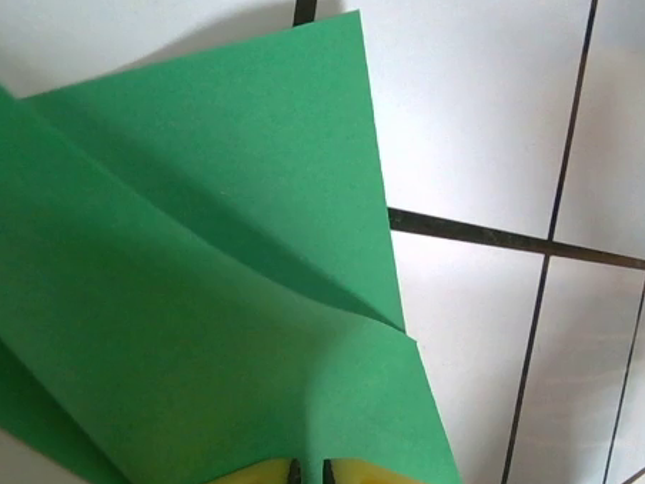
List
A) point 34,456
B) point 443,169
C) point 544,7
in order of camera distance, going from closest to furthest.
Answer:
1. point 34,456
2. point 443,169
3. point 544,7

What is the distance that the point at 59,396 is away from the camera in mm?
62

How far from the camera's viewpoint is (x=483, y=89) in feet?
0.396

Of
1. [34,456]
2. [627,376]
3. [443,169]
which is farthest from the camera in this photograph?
[627,376]

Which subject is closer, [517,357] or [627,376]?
[517,357]

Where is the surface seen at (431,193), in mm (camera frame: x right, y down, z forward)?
(21, -9, 112)

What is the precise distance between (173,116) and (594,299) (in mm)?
166

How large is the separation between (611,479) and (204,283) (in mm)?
237

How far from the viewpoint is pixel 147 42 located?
6.7cm

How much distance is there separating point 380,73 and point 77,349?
0.213 feet

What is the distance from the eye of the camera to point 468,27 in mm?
114

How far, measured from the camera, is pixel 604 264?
19.1 cm

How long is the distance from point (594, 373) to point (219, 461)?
0.545 feet

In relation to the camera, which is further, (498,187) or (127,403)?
(498,187)

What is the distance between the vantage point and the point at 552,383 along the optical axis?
173mm

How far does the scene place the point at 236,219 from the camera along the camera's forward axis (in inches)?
3.00

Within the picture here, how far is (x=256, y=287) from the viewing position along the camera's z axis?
0.079 meters

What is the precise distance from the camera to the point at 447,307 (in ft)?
0.403

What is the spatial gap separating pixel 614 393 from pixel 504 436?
0.094 meters

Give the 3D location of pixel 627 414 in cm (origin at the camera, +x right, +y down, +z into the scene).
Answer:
(13.0, 7.4, 24.0)

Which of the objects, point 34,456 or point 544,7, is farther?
point 544,7

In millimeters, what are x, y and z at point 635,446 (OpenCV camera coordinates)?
(146, 95, 260)

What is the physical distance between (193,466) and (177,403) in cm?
1.0
